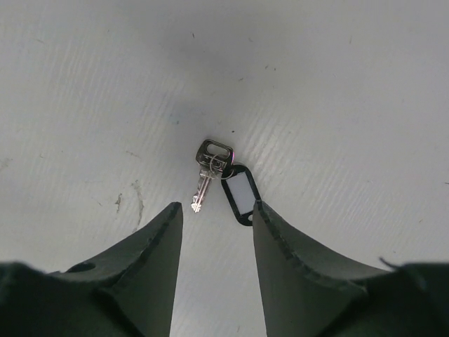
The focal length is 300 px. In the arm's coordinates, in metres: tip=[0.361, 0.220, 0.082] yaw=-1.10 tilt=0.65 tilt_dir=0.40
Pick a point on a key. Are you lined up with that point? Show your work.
Key: pixel (215, 163)
Spot straight below the gripper: (213, 175)
Offset right in the picture ≈ 0.001 m
Offset up in the picture ≈ 0.009 m
Picture right, in the arm's axes = (cos(yaw), sin(yaw)) = (cos(-1.10), sin(-1.10)) = (0.454, -0.891)
Picture up, in the arm's axes = (-sin(yaw), cos(yaw)) = (0.891, 0.454)
Move = offset right · picture right + offset up · picture up = 0.001 · (0.454, -0.891) + 0.009 · (0.891, 0.454) = (0.008, 0.003) m
Goal = tip + move = (0.361, 0.220) + (0.008, 0.003) = (0.369, 0.223) m
Distance to move = √(0.008² + 0.003²) = 0.009 m
Lined up (within 0.02 m)? 0.009 < 0.02, so yes
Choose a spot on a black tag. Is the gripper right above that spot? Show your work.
Black tag: pixel (238, 182)
Spot straight below the gripper: (213, 175)
Offset right in the picture ≈ 0.017 m
Offset up in the picture ≈ -0.005 m
Picture right, in the arm's axes = (cos(yaw), sin(yaw)) = (cos(-1.10), sin(-1.10)) = (0.454, -0.891)
Picture up, in the arm's axes = (-sin(yaw), cos(yaw)) = (0.891, 0.454)
Move = offset right · picture right + offset up · picture up = 0.017 · (0.454, -0.891) + (-0.005) · (0.891, 0.454) = (0.003, -0.017) m
Goal = tip + move = (0.361, 0.220) + (0.003, -0.017) = (0.364, 0.203) m
Distance to move = √(0.003² + (-0.017)²) = 0.017 m
Lined up (within 0.02 m)? 0.017 < 0.02, so yes
